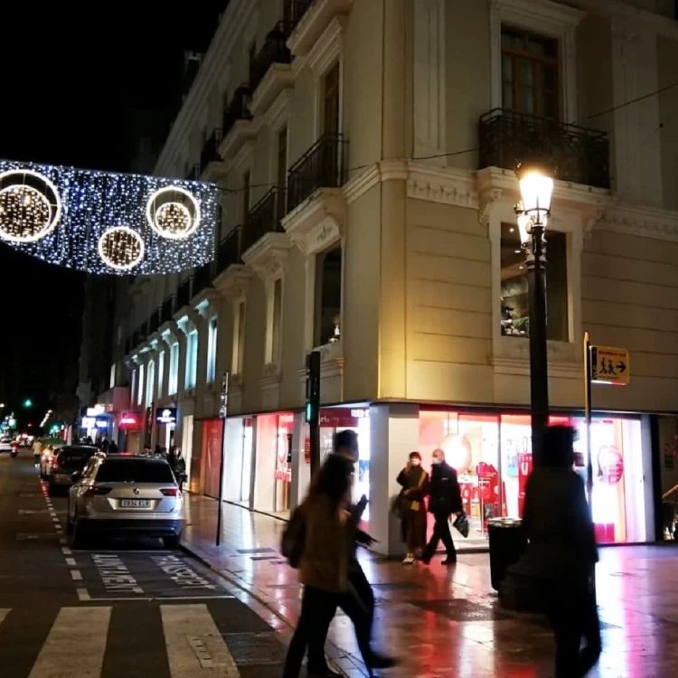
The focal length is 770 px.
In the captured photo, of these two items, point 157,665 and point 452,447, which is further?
point 452,447

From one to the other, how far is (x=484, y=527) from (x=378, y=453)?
2.79 metres

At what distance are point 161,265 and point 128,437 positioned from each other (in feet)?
74.4

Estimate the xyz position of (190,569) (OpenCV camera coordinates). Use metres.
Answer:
(-2.24, 3.47, 11.65)

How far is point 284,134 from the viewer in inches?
800

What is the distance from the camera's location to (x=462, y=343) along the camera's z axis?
548 inches

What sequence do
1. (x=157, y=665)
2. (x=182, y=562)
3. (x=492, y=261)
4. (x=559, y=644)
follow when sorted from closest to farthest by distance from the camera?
(x=559, y=644)
(x=157, y=665)
(x=182, y=562)
(x=492, y=261)

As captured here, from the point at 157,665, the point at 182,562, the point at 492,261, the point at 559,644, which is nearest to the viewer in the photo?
the point at 559,644

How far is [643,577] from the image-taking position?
1114 centimetres

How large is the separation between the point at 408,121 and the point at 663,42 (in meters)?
7.28

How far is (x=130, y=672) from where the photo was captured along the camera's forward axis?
245 inches

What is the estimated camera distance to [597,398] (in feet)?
49.9

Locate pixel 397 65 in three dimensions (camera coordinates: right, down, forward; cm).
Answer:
(108, -506, 1428)

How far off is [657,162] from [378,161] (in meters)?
6.71

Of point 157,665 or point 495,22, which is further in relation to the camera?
point 495,22

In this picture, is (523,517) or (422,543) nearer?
(523,517)

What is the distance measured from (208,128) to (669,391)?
19.5 m

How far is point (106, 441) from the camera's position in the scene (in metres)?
37.0

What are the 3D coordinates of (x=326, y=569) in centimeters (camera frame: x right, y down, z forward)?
(-9, 163, 545)

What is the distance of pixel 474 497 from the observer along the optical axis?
47.9ft

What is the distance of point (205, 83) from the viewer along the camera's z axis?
2892 cm

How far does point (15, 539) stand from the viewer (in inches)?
567

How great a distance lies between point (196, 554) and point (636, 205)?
36.4ft
